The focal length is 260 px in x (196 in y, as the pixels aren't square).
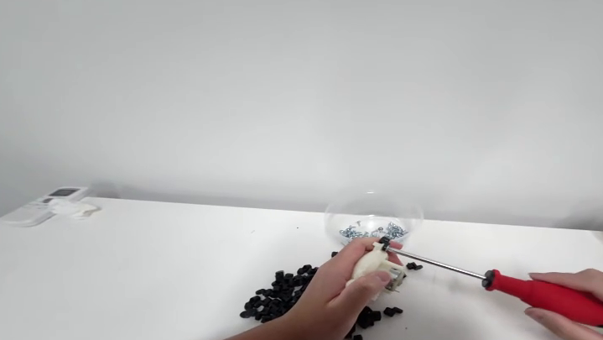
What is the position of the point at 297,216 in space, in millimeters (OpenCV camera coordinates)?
(-6, 107, 461)

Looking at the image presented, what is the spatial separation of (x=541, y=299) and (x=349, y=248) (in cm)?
18.5

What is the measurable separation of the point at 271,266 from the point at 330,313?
17.1cm

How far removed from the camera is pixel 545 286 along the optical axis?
161mm

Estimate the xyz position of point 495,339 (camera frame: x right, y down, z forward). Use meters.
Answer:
(0.198, 0.234, 0.199)

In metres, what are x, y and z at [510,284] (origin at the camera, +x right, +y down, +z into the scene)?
(0.180, 0.131, 0.175)

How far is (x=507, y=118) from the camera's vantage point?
439 mm

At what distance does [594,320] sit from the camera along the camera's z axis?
13.7cm

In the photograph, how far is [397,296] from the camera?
10.73 inches

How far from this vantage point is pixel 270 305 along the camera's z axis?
299 millimetres

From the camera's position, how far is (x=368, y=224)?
40.1 cm

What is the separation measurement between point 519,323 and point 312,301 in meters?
0.238

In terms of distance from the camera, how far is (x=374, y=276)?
0.208m

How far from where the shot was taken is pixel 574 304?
146mm

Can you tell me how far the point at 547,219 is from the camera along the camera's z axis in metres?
0.389
